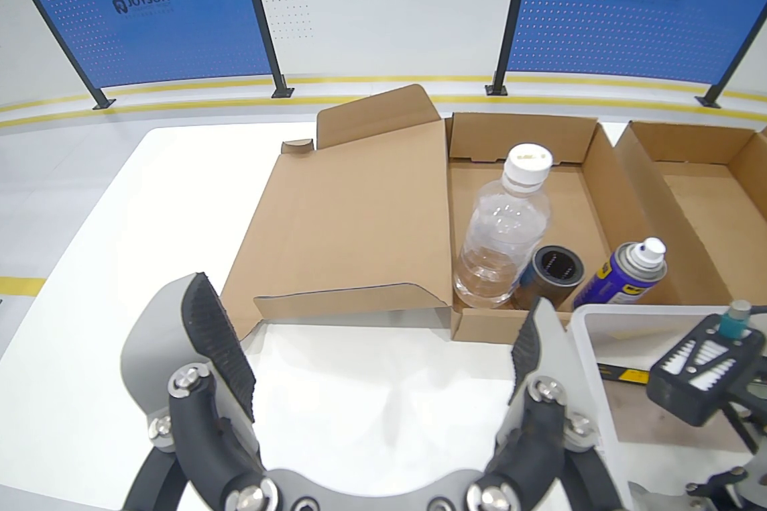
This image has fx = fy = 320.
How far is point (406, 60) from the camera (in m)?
2.041
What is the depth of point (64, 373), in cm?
34.6
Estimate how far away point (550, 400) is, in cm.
8.6
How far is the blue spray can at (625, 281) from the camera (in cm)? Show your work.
Real size ≈ 4.4 cm
Edge pixels: (606, 262), (641, 297)
Apparent size = √((641 − 606)² + (297 − 262)²) = 49 px
Distance from the camera = focal length × real size / apparent size = 320 × 4.4 / 49 = 28.7 cm
